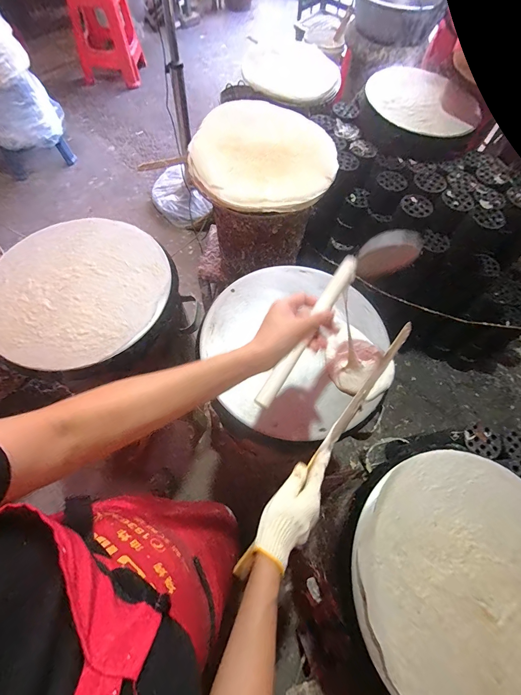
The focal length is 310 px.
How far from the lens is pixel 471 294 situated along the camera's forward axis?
3.801 feet

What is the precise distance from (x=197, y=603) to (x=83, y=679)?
0.905 feet

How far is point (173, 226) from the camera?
1766 mm

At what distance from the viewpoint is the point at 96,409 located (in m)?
0.315

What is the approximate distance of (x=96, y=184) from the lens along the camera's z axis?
1.888 meters

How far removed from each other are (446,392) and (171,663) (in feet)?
4.906

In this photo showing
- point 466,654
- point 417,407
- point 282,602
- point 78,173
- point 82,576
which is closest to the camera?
point 82,576

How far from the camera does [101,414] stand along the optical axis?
0.315 metres

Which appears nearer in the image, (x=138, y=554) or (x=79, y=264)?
(x=138, y=554)

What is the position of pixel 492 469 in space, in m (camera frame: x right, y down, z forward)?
(0.399, 0.210, 0.533)

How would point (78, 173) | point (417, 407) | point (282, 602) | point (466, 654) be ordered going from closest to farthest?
point (466, 654) → point (282, 602) → point (417, 407) → point (78, 173)

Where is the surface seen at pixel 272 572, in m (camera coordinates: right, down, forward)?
(0.015, 0.279, 0.385)

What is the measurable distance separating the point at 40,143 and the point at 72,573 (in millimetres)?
2305

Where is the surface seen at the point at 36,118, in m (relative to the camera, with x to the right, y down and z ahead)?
(-1.193, -1.220, 1.649)

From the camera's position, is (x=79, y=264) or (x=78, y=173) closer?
(x=79, y=264)

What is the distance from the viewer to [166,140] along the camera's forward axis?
6.892 feet

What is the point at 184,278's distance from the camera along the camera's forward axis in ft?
5.326

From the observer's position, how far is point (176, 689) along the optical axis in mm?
281

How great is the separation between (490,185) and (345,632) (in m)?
1.421

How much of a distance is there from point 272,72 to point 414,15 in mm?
1053

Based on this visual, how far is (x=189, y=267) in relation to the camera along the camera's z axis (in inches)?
64.16

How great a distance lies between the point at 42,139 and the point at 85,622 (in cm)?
232.3
